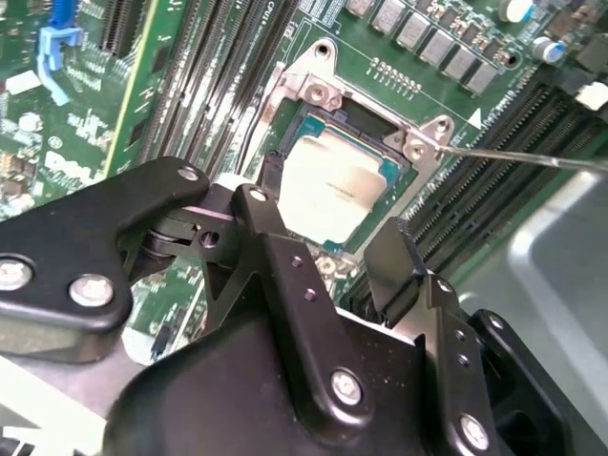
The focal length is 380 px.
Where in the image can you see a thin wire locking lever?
(532,156)

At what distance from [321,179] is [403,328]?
0.240ft

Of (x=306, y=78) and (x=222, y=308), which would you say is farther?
(x=306, y=78)

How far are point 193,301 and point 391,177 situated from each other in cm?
13.0

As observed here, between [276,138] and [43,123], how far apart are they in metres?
0.099

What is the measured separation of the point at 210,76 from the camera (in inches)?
5.59

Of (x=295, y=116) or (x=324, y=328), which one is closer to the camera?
(x=324, y=328)

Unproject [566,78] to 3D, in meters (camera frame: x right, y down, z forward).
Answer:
(0.087, -0.050, 0.124)

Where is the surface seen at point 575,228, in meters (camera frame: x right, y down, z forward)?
(0.115, 0.000, 0.159)

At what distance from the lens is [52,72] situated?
145 mm

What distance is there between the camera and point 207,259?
0.346 ft

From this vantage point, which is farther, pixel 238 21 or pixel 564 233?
pixel 564 233

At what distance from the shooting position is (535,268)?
16.6 centimetres

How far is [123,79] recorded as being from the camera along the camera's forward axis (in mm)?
146

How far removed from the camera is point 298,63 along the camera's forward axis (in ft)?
0.458

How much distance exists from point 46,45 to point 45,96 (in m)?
0.031

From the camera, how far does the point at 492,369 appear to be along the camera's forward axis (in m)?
0.105

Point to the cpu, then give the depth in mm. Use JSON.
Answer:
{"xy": [332, 186], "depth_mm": 160}

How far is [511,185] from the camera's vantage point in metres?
0.165
